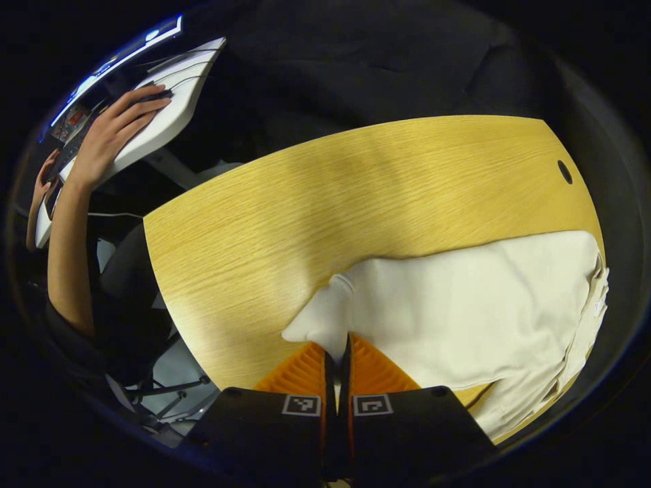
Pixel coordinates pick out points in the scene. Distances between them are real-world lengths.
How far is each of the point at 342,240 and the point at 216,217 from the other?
3.90 inches

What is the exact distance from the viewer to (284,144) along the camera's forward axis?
82.9 centimetres

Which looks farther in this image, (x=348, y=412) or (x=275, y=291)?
(x=275, y=291)

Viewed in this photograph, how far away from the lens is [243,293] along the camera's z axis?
5.79 inches

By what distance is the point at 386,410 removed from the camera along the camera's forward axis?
5.4cm

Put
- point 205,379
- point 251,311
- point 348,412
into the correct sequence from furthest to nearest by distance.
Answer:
point 205,379
point 251,311
point 348,412

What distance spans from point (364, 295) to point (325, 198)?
0.085m

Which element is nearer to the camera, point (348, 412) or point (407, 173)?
point (348, 412)

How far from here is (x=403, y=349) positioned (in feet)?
0.462

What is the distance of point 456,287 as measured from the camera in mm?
149

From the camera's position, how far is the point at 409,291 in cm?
14.8

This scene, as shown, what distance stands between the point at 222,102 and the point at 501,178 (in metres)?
0.892

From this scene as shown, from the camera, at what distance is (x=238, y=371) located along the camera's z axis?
13.9 cm

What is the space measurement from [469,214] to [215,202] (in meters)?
0.215

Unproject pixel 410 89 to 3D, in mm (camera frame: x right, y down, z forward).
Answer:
(235, -521, 444)

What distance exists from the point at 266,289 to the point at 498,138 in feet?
1.060

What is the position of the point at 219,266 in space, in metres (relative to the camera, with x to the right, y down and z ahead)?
(-0.080, 0.019, 0.148)

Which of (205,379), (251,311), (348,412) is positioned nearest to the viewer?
(348,412)

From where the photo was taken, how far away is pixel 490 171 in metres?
0.169

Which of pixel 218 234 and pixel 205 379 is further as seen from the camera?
pixel 205 379

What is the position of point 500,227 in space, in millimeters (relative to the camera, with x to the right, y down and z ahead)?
(168, -20, 160)

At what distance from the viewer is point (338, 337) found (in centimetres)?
12.8

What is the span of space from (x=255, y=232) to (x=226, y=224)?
25mm
